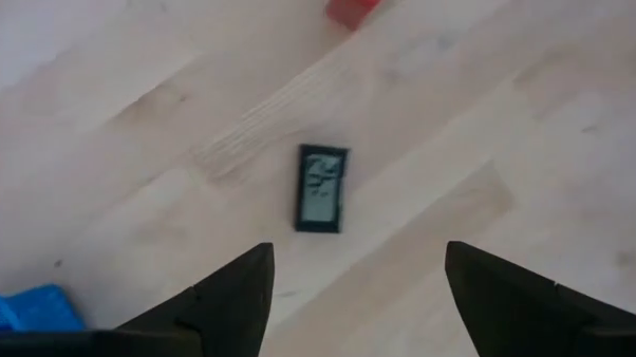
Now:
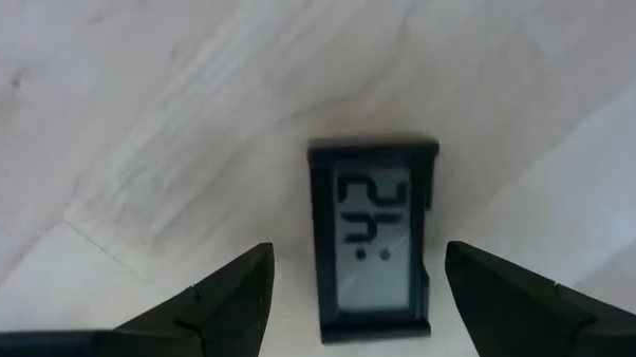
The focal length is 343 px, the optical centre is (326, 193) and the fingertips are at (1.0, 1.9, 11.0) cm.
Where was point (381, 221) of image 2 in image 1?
[324, 179]
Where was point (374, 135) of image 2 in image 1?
[326, 144]
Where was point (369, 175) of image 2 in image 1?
[322, 159]
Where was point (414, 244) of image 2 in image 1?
[336, 191]
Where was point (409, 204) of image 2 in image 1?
[337, 173]
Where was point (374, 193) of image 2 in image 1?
[323, 167]
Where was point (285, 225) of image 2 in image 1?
[282, 180]
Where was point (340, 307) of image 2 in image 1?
[304, 218]
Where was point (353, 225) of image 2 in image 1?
[313, 179]
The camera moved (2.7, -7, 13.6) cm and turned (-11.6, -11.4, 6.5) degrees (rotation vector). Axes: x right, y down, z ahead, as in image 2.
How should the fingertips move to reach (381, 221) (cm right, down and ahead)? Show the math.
In image 1: (324, 179)
Lens distortion: small
With the camera's turn undone = (324, 179) rotated by (11.6, 11.4, -6.5) degrees = (388, 103)
Parallax in y = 103 − 221 = -118 px
Pixels from centre = 103 − 193 = -90 px
Depth = (focal length × move down − pixels from centre × move ahead) ÷ parallax = (343 × (-7) − (-90) × 13.6) ÷ (-118) = (-2401 − (-1224)) ÷ (-118) = -1177 ÷ (-118) = 10.0 cm
Right of the camera = (x − centre x) × depth ÷ focal length = (381 − 326) × 10.0 ÷ 343 = 1.6 cm
Down from the camera = (y − centre y) × depth ÷ focal length = (221 − 193) × 10.0 ÷ 343 = 0.8 cm
From the fingertips = (right, down, depth) − fingertips = (1.6, 0.8, 10.0) − (1.0, 1.9, 11.0) = (0.6, -1.1, -1.0) cm
Between the fingers? maybe
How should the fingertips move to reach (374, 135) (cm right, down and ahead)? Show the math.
In image 1: (326, 144)
Lens distortion: small
With the camera's turn undone = (326, 144) rotated by (11.6, 11.4, -6.5) degrees = (387, 65)
Parallax in y = 65 − 135 = -70 px
Pixels from centre = 65 − 193 = -128 px
Depth = (focal length × move down − pixels from centre × move ahead) ÷ parallax = (343 × (-7) − (-128) × 13.6) ÷ (-70) = (-2401 − (-1740.8)) ÷ (-70) = -660.2 ÷ (-70) = 9.4 cm
Right of the camera = (x − centre x) × depth ÷ focal length = (374 − 326) × 9.4 ÷ 343 = 1.3 cm
Down from the camera = (y − centre y) × depth ÷ focal length = (135 − 193) × 9.4 ÷ 343 = -1.6 cm
From the fingertips = (right, down, depth) − fingertips = (1.3, -1.6, 9.4) − (1.0, 1.9, 11.0) = (0.3, -3.5, -1.6) cm
Between the fingers? no
